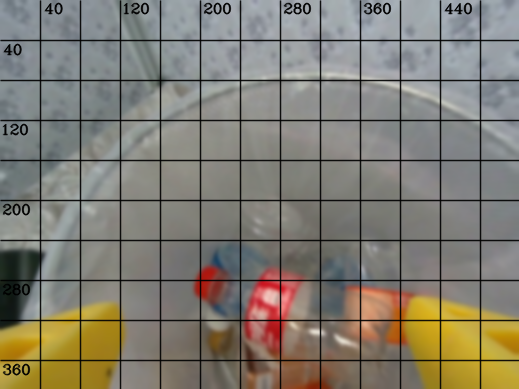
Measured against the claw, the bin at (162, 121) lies left.
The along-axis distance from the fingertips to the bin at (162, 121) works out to 14.3 cm.
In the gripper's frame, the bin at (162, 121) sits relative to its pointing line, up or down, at 2.6 cm up.
